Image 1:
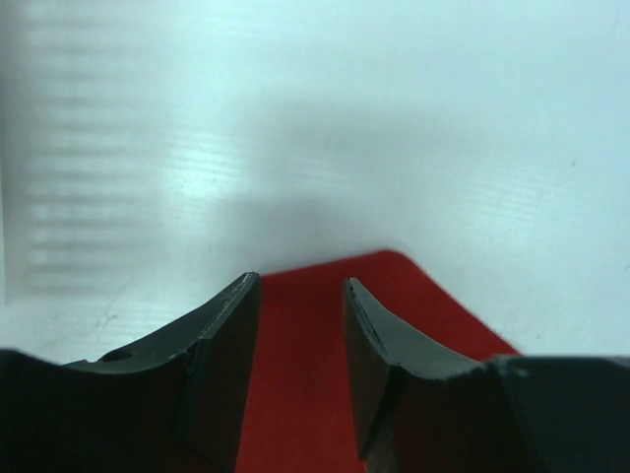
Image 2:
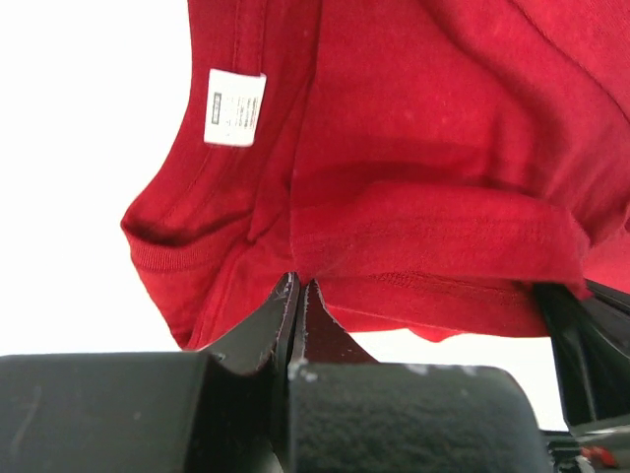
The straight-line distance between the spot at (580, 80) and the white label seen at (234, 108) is 6 in.
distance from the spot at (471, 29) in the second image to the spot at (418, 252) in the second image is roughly 3 in
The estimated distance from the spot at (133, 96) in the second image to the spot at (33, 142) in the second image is 2 in.
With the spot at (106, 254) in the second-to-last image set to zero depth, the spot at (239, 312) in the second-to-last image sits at -3 in.
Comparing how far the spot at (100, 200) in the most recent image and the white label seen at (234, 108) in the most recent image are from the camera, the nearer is the white label seen at (234, 108) in the most recent image.
